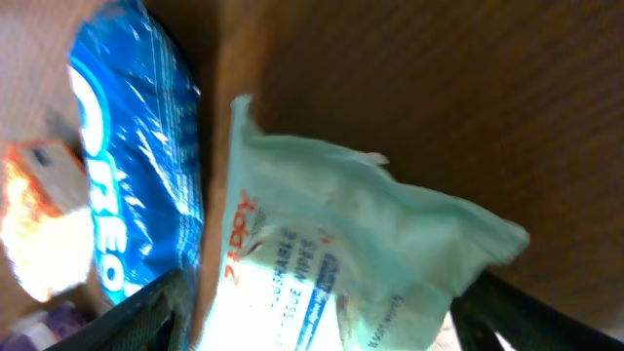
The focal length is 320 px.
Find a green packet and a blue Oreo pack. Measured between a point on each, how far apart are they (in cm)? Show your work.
Green packet: at (356, 249), depth ≈ 7.7 cm
Blue Oreo pack: at (133, 87), depth ≈ 9.6 cm
Difference in the image plane ≈ 7.9 cm
Depth difference = 9.6 - 7.7 = 1.9 cm
Straight-line distance = √(difference in the image plane² + depth difference²) = √(7.9² + 1.9²) = 8.1 cm
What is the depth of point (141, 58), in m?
0.092
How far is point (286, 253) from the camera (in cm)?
7.7
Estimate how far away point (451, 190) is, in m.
0.088
